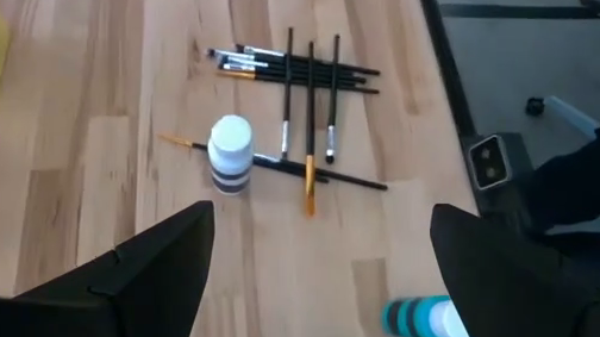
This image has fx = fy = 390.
In the gripper's forward direction, the gap from the tips to the white-capped bottle at (230,144) measures 5.7 inches.
Looking through the camera, the white cap at (447,324) is about 9.2 inches away.
In tool coordinates, the vertical delta from the gripper's pointing axis to the white cap at (447,324) is 4.7 inches down.
